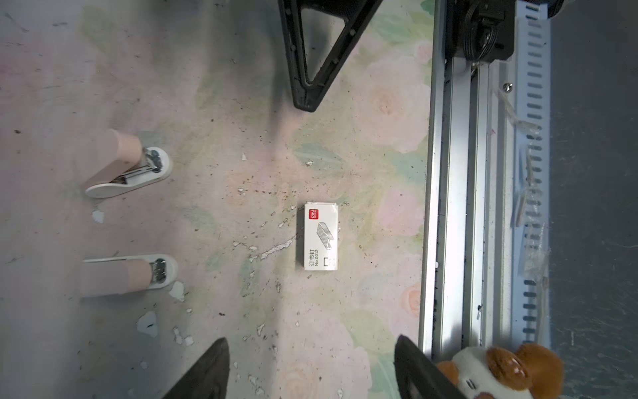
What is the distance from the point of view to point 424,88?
9.20 inches

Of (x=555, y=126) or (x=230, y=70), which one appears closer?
(x=230, y=70)

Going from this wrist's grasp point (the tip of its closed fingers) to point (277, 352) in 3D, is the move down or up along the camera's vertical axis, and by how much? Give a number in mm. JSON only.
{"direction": "down", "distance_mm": 63}

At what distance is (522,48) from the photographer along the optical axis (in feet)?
0.800

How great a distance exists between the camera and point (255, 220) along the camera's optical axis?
0.210 meters

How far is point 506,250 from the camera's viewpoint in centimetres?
22.5

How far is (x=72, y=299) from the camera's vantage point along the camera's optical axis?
0.193 m

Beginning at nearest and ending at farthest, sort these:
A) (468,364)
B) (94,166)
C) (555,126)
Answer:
(94,166)
(468,364)
(555,126)

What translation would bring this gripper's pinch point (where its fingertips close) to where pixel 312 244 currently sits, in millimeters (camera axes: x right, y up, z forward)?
(3, 29, 103)

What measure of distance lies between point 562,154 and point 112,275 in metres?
0.428

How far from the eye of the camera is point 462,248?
0.224 m

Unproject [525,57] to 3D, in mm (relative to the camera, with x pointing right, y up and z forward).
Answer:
(234, 163, 243)

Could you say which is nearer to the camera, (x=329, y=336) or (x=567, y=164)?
(x=329, y=336)

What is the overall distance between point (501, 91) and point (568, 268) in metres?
0.184

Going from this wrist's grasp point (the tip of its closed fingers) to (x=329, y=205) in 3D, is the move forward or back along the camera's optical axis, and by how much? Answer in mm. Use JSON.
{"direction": "forward", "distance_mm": 107}

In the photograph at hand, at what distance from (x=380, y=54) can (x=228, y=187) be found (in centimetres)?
20.3

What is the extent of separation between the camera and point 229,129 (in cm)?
21.4

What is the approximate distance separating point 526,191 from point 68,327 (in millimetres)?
449

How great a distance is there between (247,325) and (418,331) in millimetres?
162

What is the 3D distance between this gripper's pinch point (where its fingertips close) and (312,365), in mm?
133

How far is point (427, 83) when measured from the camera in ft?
0.770

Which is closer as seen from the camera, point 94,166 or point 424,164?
point 94,166

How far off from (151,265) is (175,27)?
21.3 cm

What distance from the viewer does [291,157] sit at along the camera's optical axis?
0.712 feet

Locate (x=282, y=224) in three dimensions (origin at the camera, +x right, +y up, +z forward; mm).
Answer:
(-26, -6, 212)

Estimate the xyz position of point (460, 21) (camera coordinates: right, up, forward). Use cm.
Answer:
(15.3, 18.8, 22.9)

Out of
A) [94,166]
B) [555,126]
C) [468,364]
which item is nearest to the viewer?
[94,166]
